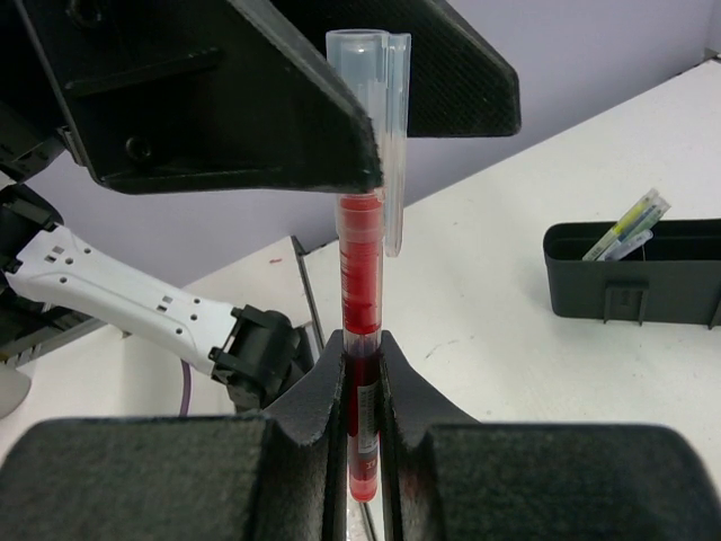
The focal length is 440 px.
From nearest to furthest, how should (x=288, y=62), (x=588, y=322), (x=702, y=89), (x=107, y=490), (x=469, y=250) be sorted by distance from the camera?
(x=107, y=490), (x=288, y=62), (x=588, y=322), (x=469, y=250), (x=702, y=89)

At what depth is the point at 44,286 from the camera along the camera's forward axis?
1.263ft

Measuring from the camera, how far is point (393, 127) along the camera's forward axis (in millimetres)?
85

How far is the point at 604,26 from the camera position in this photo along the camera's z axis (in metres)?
0.639

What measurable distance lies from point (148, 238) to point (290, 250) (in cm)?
21.4

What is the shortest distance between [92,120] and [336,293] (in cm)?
53.6

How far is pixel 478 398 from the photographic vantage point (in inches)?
18.34

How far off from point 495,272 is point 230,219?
1.325 feet

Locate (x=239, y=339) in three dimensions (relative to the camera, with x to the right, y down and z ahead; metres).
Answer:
(-0.127, 0.061, 0.433)

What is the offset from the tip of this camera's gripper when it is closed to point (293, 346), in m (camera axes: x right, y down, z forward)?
(-0.077, 0.054, 0.310)

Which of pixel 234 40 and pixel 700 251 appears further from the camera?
pixel 700 251

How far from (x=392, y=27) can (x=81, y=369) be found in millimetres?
805

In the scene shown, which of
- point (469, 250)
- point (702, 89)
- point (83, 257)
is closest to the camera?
point (83, 257)

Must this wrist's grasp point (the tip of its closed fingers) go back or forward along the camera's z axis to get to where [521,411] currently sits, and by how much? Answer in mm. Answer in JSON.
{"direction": "forward", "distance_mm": 292}

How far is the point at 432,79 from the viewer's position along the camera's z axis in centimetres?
9.5

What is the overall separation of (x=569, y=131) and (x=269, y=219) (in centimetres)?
48.7

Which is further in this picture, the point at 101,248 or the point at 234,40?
the point at 101,248

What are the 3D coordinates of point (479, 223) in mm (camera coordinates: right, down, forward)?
(154, -75, 623)

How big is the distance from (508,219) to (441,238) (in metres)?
0.096

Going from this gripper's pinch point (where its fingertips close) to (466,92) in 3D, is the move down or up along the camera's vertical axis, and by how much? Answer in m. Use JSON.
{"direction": "up", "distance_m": 0.057}

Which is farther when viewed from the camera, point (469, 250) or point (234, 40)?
point (469, 250)

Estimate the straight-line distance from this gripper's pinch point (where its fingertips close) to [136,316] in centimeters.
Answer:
34.0

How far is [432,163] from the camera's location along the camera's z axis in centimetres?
71.1

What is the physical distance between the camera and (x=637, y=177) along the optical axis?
57.7cm

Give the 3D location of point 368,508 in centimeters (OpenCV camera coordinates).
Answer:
(0.0, 22.6, 43.0)

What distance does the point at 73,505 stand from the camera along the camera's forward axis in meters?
0.030

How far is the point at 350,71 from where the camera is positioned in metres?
0.081
